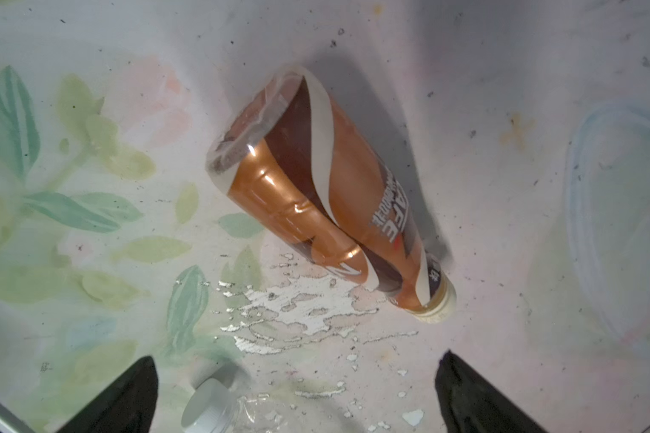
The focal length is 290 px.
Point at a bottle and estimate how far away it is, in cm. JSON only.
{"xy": [293, 163], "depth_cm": 10.1}
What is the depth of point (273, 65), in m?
0.144
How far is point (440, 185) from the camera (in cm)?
17.9
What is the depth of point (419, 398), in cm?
23.9
